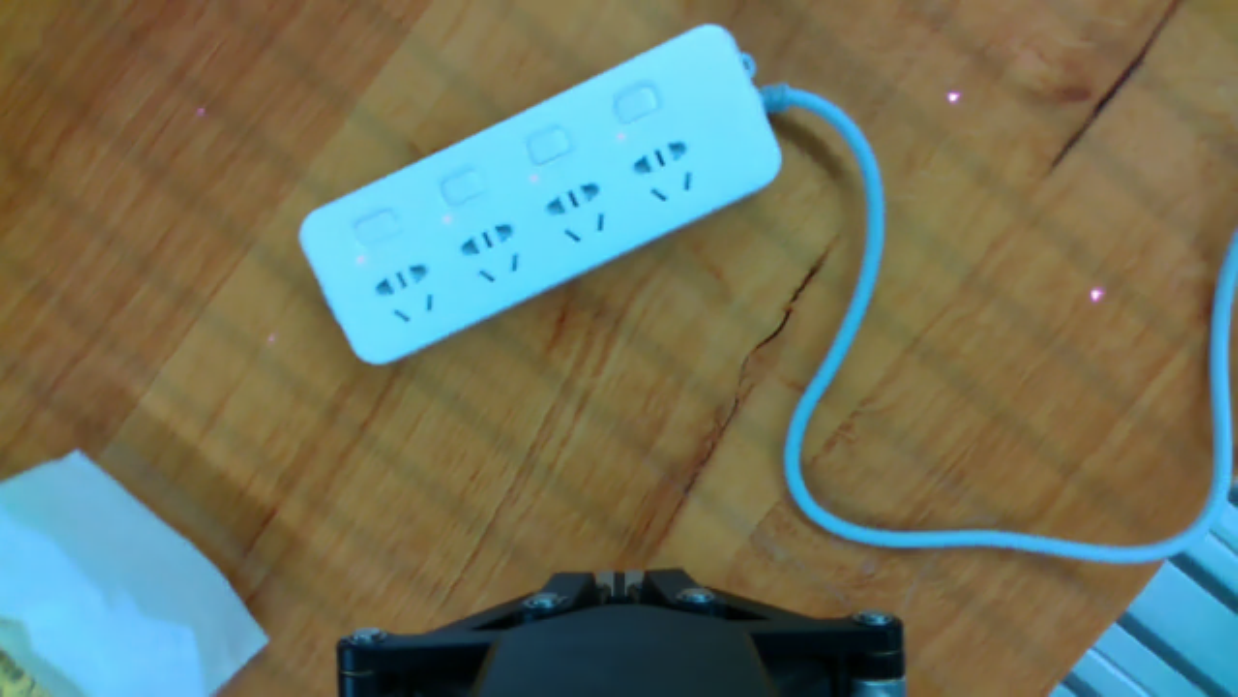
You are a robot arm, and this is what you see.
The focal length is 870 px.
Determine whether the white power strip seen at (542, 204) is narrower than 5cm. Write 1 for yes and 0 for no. 0
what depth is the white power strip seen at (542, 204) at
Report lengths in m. I'd estimate 0.386m.
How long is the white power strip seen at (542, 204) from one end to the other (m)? It comes to about 0.214m.
